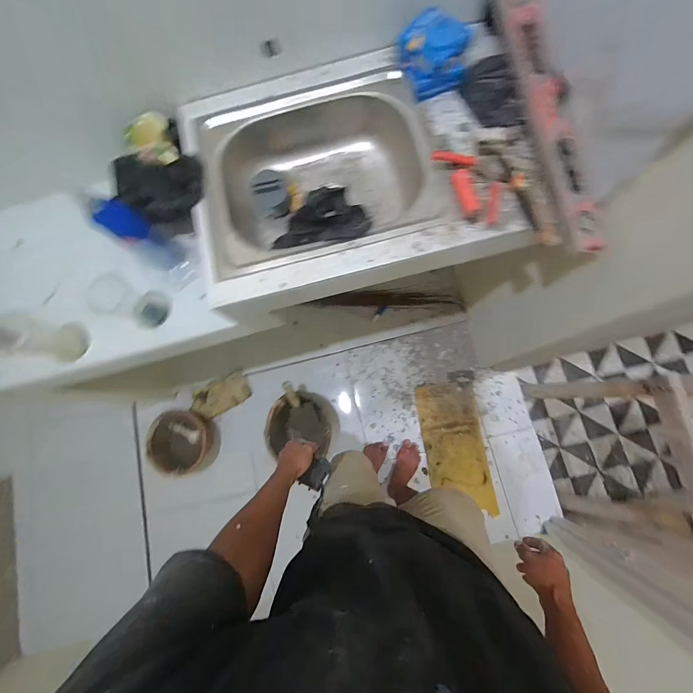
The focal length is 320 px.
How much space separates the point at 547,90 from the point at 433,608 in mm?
843

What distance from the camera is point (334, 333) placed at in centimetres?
145.6

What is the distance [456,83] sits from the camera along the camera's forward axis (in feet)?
2.134

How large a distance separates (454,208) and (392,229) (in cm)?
12.3

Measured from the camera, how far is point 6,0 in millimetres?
685

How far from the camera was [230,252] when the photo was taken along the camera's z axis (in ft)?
2.118

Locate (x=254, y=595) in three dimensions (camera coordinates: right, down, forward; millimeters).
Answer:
(-111, 303, 386)

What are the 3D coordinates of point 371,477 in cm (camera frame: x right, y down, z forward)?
(6.5, 33.3, 80.9)

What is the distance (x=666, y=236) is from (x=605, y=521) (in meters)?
1.135

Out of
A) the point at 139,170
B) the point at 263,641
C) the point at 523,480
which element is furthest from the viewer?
the point at 523,480

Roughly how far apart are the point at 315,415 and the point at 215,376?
0.474m

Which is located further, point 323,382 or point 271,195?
point 323,382

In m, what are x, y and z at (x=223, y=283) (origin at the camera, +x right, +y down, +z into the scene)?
(-0.250, -0.129, 0.647)

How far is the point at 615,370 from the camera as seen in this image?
4.544 ft

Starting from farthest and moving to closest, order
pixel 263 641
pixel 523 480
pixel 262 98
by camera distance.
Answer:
1. pixel 523 480
2. pixel 262 98
3. pixel 263 641

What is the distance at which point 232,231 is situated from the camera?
0.663 meters

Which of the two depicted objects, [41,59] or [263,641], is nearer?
[263,641]

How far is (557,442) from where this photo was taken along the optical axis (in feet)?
4.513

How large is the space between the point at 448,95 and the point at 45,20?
943 mm

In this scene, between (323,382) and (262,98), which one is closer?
(262,98)

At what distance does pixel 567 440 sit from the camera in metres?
1.379

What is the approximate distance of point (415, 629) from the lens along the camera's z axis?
242 millimetres

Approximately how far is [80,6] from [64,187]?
1.402ft
